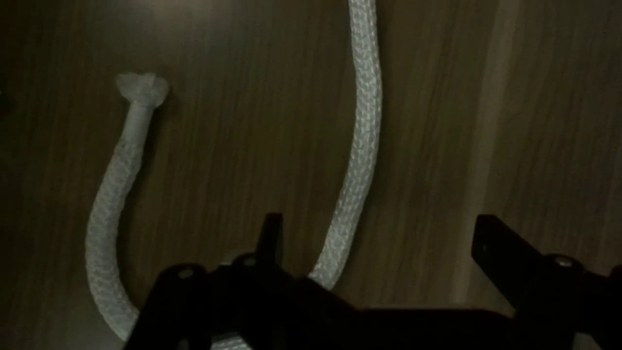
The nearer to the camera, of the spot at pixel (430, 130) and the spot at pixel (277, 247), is the spot at pixel (277, 247).
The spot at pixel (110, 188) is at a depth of 18.1 cm.
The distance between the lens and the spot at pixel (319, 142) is 19.3 cm.
